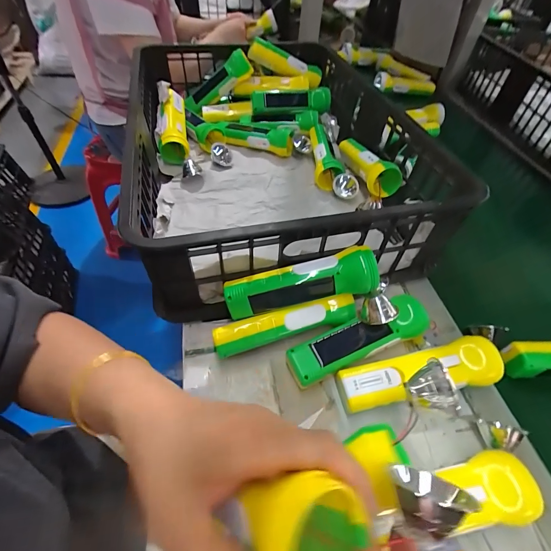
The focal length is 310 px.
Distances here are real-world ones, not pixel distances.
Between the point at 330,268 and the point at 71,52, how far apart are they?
934mm

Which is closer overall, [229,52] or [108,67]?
[229,52]

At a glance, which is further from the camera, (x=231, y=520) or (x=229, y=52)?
(x=229, y=52)

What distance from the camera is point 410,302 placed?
36.0cm

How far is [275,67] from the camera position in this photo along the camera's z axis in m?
0.687

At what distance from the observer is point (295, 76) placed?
680mm

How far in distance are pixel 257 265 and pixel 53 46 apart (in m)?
2.577

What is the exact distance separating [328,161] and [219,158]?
0.200 m

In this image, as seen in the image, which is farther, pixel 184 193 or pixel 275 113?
pixel 275 113

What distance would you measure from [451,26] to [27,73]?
7.797ft

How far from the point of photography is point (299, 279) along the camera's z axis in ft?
1.082

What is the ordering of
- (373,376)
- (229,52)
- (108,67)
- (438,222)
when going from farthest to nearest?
(108,67) > (229,52) > (438,222) > (373,376)

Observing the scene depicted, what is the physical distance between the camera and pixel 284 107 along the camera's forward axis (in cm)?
63.5

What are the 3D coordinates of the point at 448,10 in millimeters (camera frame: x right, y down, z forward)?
(561, -859, 1002)

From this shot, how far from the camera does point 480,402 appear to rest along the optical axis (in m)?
0.331

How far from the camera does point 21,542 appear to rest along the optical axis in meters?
0.193

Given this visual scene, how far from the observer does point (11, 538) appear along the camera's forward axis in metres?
0.187

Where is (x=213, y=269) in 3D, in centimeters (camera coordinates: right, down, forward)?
(-6.8, -0.6, 33.6)

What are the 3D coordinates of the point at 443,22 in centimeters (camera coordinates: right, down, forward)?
(55.8, -83.8, 102.4)

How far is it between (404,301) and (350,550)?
10.49 inches

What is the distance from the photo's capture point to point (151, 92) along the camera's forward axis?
626mm

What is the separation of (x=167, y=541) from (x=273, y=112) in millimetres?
675

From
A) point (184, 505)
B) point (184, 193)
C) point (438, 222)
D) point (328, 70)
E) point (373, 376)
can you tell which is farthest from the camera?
point (328, 70)
